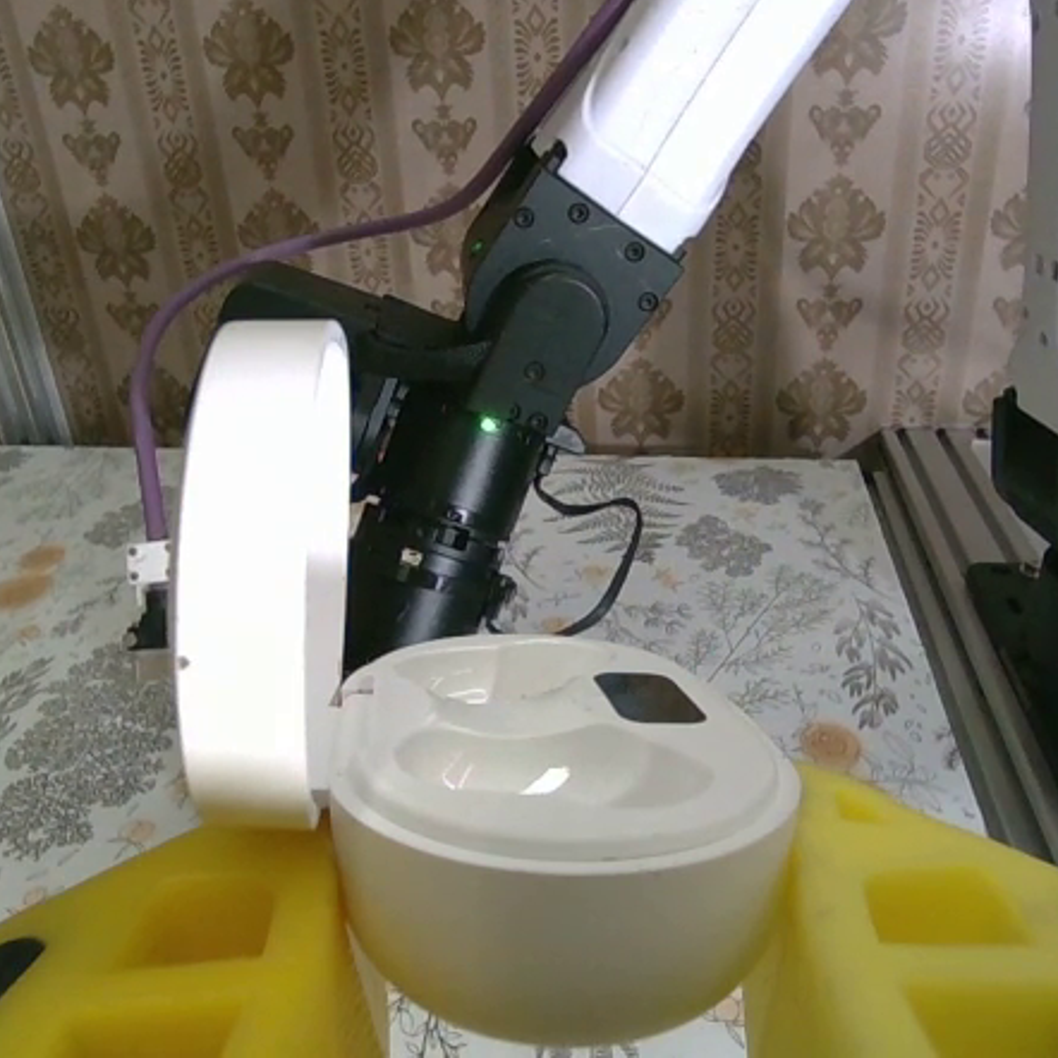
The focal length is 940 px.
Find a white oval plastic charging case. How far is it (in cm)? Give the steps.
Position in the image: (561, 817)
Edge pixels: (182, 488), (717, 998)
Size in the image = sqrt((717 - 182)^2 + (998 - 488)^2) = 739 px
Actual size: about 5.7 cm
Distance from the camera = focal length * actual size / size in the image = 940 * 5.7 / 739 = 7.3 cm
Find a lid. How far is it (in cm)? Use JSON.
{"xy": [259, 561], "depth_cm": 7.1}
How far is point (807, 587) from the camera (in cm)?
54.0
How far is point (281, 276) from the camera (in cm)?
32.2
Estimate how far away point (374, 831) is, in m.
0.069
